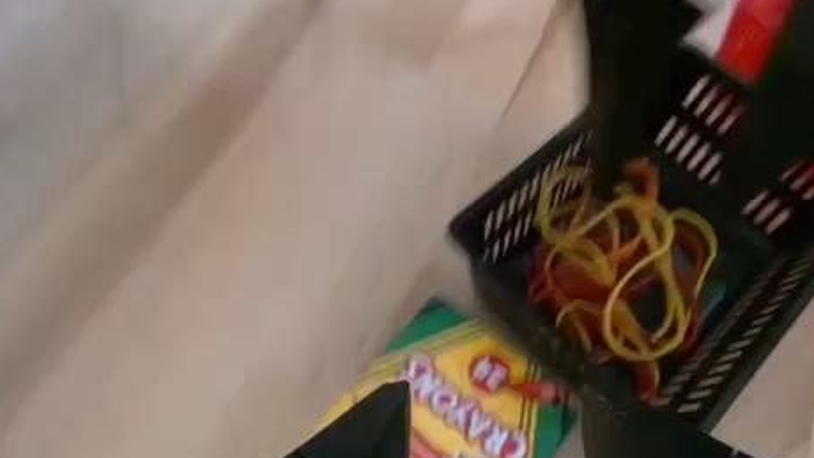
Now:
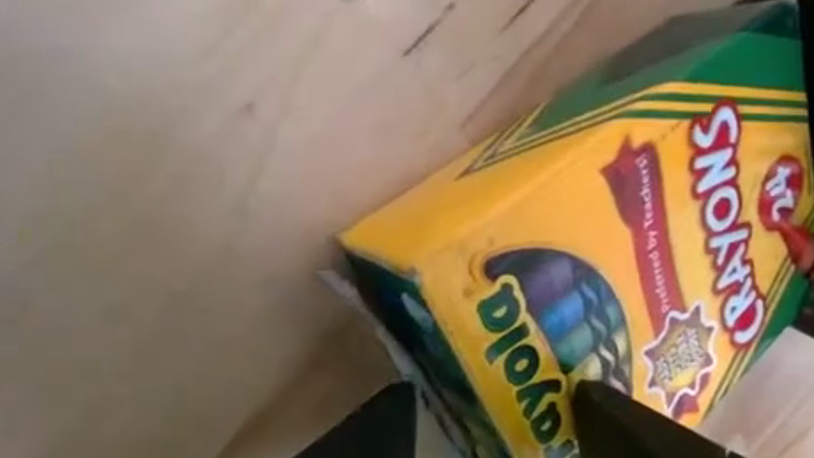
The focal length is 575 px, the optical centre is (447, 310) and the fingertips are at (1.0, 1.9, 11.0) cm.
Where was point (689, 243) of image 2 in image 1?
[432, 426]
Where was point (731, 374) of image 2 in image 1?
out of view
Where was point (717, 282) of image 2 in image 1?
[468, 435]
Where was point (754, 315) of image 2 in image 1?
[517, 441]
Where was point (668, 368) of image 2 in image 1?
out of view
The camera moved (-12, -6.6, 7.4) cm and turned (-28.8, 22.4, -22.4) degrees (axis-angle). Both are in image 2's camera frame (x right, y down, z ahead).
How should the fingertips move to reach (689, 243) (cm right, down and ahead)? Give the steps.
Same point in image 1: (432, 426)
Lens distortion: small
With the camera's turn undone = (432, 426) rotated by (28.8, -22.4, 22.4) degrees = (200, 63)
Shift in x = 200 − 689 = -489 px
Pixels from centre = 200 − 447 = -247 px
Depth = (focal length × move right − pixels from centre × move ahead) / shift = (575 × (-12) − (-247) × 7.4) / (-489) = (-6900 − (-1827.8)) / (-489) = -5072.2 / (-489) = 10.4 cm
Right of the camera = (x − centre x) × depth / focal length = (689 − 447) × 10.4 / 575 = 4.4 cm
Down from the camera = (y − centre y) × depth / focal length = (243 − 310) × 10.4 / 575 = -1.2 cm
From the fingertips = (right, down, depth) − fingertips = (4.4, -1.2, 10.4) − (1.0, 1.9, 11.0) = (3.4, -3.1, -0.6) cm
Would the fingertips close on that exact spot? no
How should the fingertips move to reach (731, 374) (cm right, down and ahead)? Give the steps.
Same point in image 1: out of view, so can't triangulate
Depth by eye ≈ 12.2 cm
Right of the camera = (x − centre x) × depth / focal length = (731 − 447) × 12.2 / 575 = 6.0 cm
Down from the camera = (y − centre y) × depth / focal length = (374 − 310) × 12.2 / 575 = 1.4 cm
From the fingertips = (right, down, depth) − fingertips = (6.0, 1.4, 12.2) − (1.0, 1.9, 11.0) = (5.0, -0.5, 1.2) cm
Would the fingertips close on that exact spot? no
